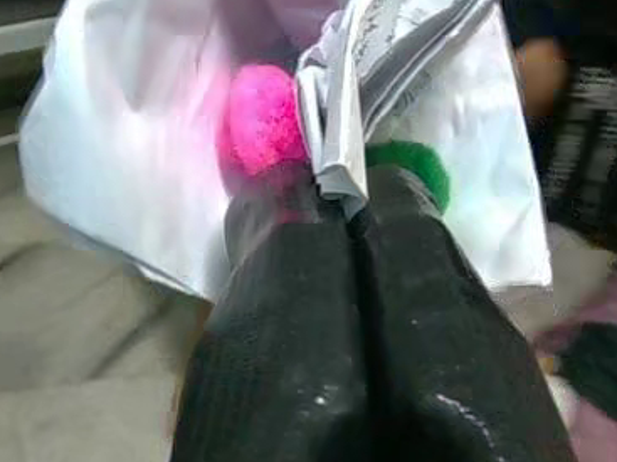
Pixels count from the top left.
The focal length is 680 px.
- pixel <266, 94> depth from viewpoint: 11.2 centimeters
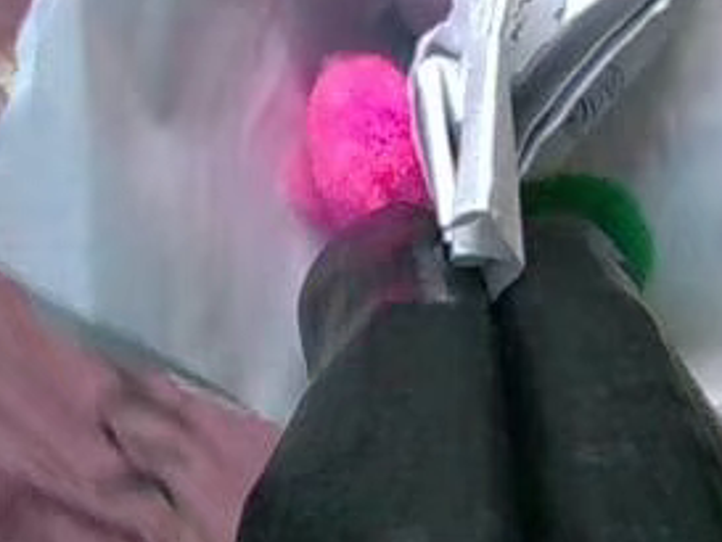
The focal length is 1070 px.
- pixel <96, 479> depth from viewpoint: 44.3 centimeters
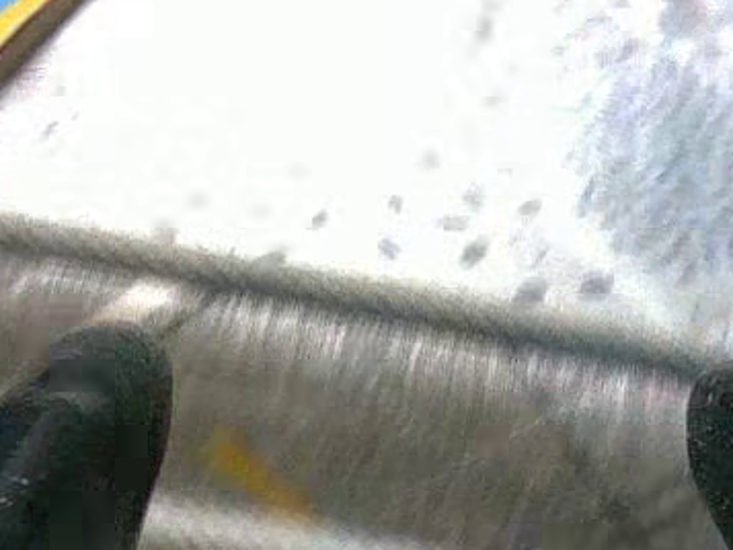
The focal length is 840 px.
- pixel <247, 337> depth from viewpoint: 18.9 centimeters
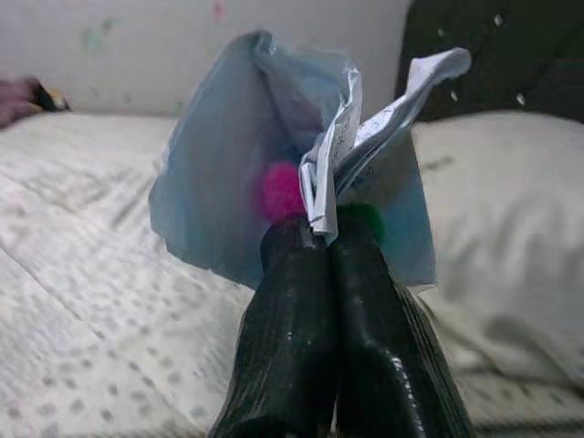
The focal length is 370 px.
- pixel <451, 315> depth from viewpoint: 29.3 centimeters
